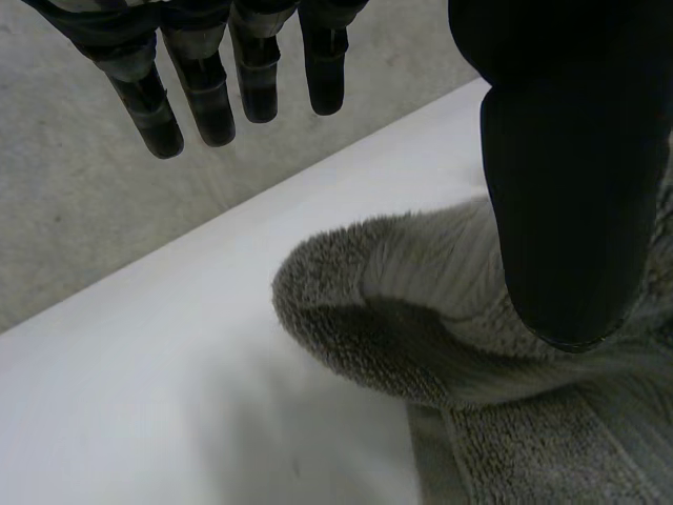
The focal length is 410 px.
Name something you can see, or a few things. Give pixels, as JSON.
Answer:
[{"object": "towel", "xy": [400, 305]}]

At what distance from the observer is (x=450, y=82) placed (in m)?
0.87

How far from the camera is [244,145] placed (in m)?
0.67

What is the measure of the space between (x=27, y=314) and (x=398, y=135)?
60.8cm

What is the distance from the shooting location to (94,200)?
56.7 cm

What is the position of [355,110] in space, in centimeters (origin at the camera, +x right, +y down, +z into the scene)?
(3.4, -26.9, 76.4)

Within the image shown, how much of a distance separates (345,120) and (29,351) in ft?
1.92

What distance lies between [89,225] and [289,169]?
318 millimetres

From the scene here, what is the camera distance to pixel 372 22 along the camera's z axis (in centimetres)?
74.8

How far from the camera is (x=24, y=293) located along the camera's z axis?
544 mm

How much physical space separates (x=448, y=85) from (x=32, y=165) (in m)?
0.76

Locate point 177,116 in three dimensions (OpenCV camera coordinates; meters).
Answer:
(-0.236, -0.205, 0.603)

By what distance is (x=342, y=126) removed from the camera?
2.475 ft

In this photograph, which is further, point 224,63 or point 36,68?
point 224,63

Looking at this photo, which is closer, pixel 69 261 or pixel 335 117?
pixel 69 261

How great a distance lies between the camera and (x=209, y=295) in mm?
395

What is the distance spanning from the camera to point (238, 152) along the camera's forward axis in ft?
2.17

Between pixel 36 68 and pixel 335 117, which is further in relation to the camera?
pixel 335 117
